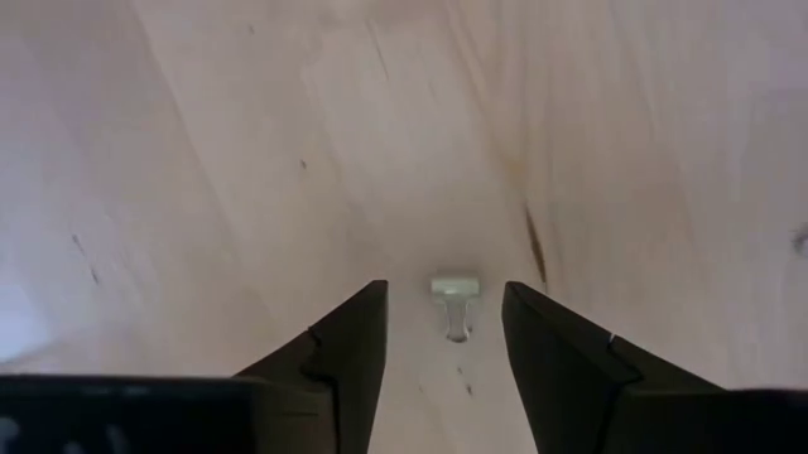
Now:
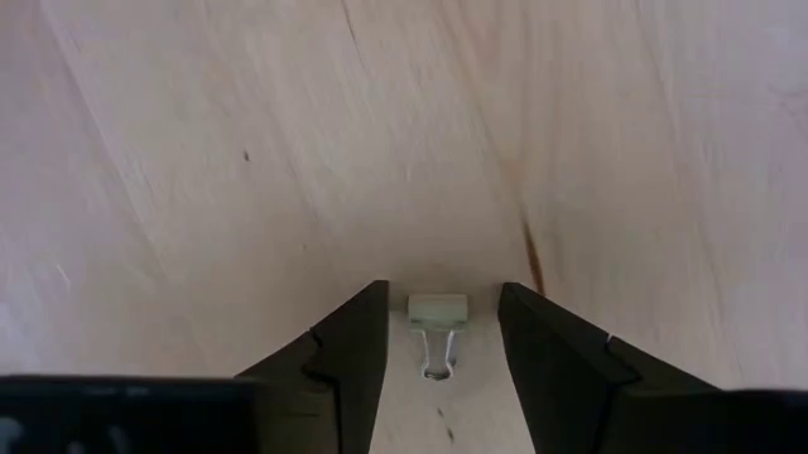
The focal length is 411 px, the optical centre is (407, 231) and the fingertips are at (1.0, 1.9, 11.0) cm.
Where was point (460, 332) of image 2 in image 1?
[475, 303]
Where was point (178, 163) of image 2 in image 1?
[253, 170]
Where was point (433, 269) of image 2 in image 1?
[450, 254]
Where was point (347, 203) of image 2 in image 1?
[382, 202]
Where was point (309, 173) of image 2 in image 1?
[352, 177]
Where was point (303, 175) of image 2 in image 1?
[347, 180]
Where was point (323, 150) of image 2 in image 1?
[362, 158]
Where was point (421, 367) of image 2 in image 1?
[442, 331]
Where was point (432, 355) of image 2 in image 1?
[452, 321]
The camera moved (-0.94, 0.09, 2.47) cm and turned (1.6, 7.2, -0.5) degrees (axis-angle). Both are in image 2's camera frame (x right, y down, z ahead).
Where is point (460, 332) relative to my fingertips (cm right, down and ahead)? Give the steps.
In image 1: (475, 303)
Lens distortion: small
With the camera's turn undone = (475, 303) rotated by (-1.6, -7.2, 0.5) degrees = (422, 314)
Parallax in x = 422 - 460 = -38 px
Pixels from centre = 422 - 407 = 15 px
Depth = (focal length × move right - pixels from centre × move ahead) / parallax = (411 × (-0.94) - 15 × 2.47) / (-38) = (-386.34 - 37.05) / (-38) = -423.39 / (-38) = 11.1 cm
Right of the camera = (x - centre x) × depth / focal length = (460 - 407) × 11.1 / 411 = 1.4 cm
Down from the camera = (y - centre y) × depth / focal length = (332 - 231) × 11.1 / 411 = 2.7 cm
From the fingertips = (right, down, depth) - fingertips = (1.4, 2.7, 11.1) - (1.0, 1.9, 11.0) = (0.4, 0.8, 0.1) cm
Between the fingers? yes
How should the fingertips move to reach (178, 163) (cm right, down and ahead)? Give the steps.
In image 1: (253, 170)
Lens distortion: small
With the camera's turn undone = (253, 170) rotated by (-1.6, -7.2, 0.5) degrees = (192, 177)
Parallax in x = 192 - 178 = 14 px
Pixels from centre = 192 - 407 = -215 px
Depth = (focal length × move right - pixels from centre × move ahead) / parallax = (411 × (-0.94) - (-215) × 2.47) / 14 = (-386.34 - (-531.05)) / 14 = 144.71 / 14 = 10.3 cm
Right of the camera = (x - centre x) × depth / focal length = (178 - 407) × 10.3 / 411 = -5.7 cm
Down from the camera = (y - centre y) × depth / focal length = (163 - 231) × 10.3 / 411 = -1.7 cm
From the fingertips = (right, down, depth) - fingertips = (-5.7, -1.7, 10.3) - (1.0, 1.9, 11.0) = (-6.7, -3.6, -0.7) cm
Between the fingers? no
